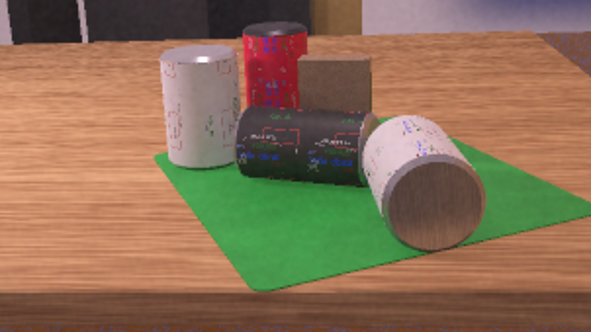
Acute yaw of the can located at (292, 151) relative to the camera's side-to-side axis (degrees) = 20
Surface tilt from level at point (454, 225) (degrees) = 90
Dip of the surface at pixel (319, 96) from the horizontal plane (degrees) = 90
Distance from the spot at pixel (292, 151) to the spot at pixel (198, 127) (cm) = 11
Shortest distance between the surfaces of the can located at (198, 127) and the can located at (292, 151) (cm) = 2
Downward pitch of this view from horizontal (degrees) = 19
